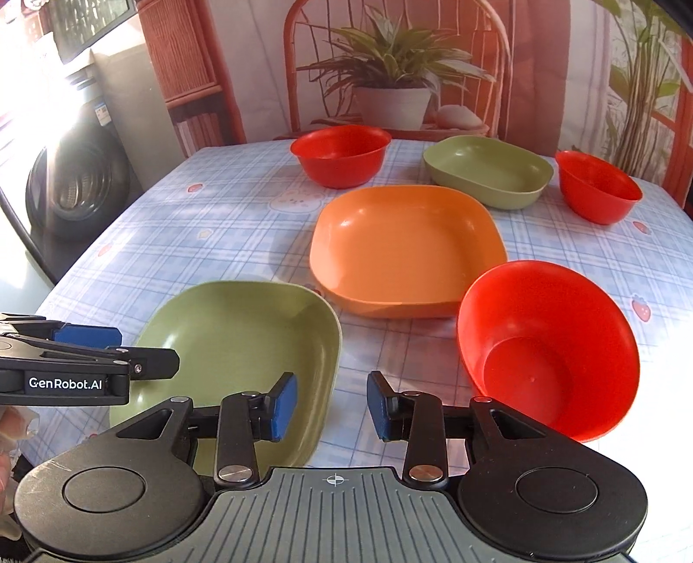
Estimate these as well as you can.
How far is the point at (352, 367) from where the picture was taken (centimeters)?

Somewhere near 21.0 centimeters.

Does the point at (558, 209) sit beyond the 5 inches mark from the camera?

Yes

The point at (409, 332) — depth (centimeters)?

Somewhere near 22.1 centimeters.

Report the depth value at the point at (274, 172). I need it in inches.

I'd say 17.0 inches.

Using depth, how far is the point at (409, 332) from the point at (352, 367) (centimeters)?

The distance is about 4.7 centimeters.

